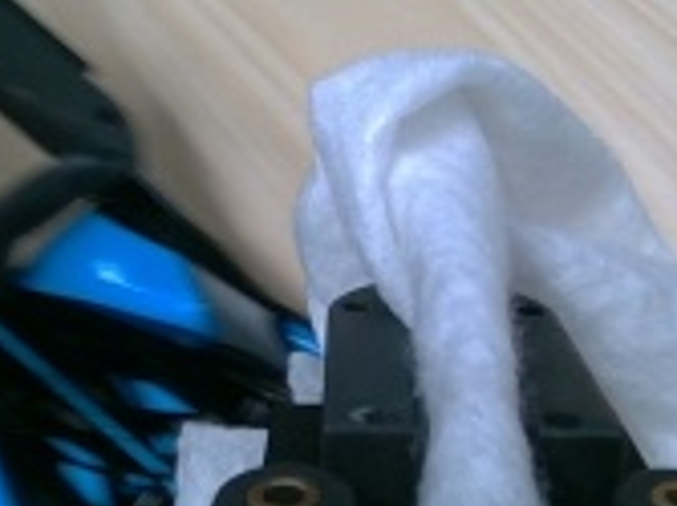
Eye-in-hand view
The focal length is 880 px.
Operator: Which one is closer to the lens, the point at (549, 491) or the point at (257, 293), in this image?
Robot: The point at (549, 491)
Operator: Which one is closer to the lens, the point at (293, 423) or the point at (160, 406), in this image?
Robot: The point at (293, 423)
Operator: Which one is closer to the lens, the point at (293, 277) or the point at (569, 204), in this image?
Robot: The point at (569, 204)
